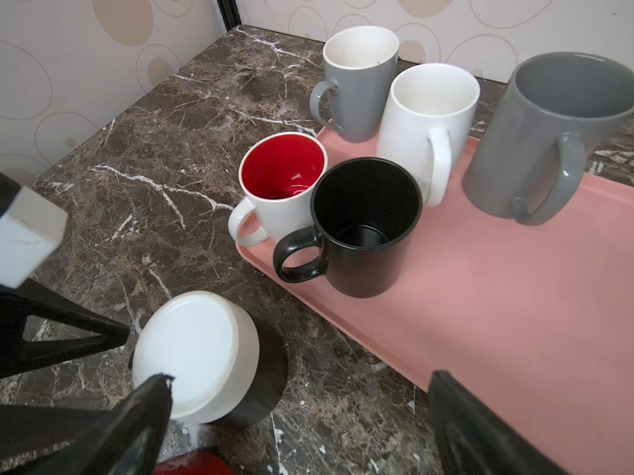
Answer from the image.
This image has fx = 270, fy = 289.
Suppose the photo is turned upside down. Does the black mug at (366,203) end up nearer the top than the white mug at (432,99)?
yes
Which direction, right or left as seen by the camera, moves the white mug at (432,99) horizontally farther from the tall grey mug at (572,94)?
left
Which way, right or left, should you tell someone standing behind the camera and facing the same way to turn so the tall grey mug at (572,94) is straight ahead?
right
If you convert top-origin pixel y to y-up coordinates using y' = height - y, which has the smaller y', the tall grey mug at (572,94) or the black mug at (366,203)?
the black mug
